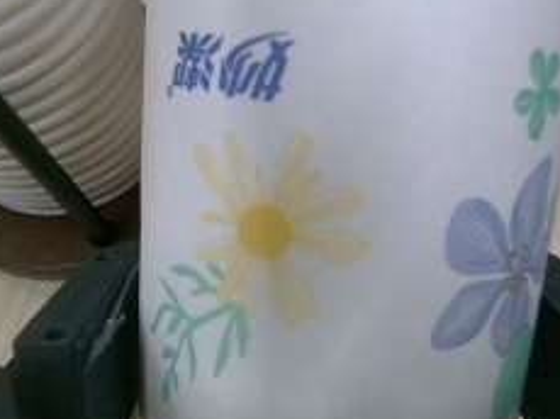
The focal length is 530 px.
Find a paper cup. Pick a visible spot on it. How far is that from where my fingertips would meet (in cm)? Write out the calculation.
Where the fingertips would meet: at (310, 276), depth ≈ 11.4 cm
Paper cup: at (361, 74), depth ≈ 4.7 cm
Ahead = object depth − fingertip depth = 4.7 − 11.4 = -6.7 cm
Right of the fingertips ≈ -0.1 cm
Down from the fingertips ≈ -2.2 cm
Straight-line distance = √(ahead² + right² + down²) = √((-6.7)² + (-0.1)² + (-2.2)²) = 7.1 cm
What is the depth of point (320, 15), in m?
0.047
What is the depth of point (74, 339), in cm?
6.4
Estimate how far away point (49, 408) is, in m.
0.065
